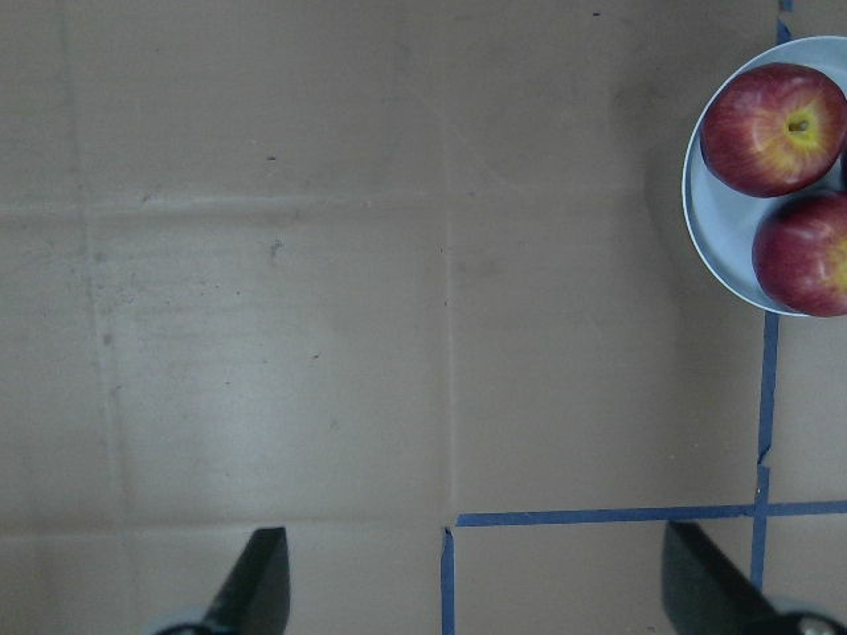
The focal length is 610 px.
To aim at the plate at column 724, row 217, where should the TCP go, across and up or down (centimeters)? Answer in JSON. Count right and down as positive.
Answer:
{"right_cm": 18.9, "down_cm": -10.0}
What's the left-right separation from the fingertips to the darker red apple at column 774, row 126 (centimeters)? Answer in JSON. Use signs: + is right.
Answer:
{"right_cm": 18.5}
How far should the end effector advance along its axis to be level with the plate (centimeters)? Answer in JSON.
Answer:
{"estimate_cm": 27.2}
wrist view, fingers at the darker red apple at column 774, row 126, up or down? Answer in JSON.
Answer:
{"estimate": "up"}
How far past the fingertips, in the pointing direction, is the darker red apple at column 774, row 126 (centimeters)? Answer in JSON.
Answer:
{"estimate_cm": 20.7}
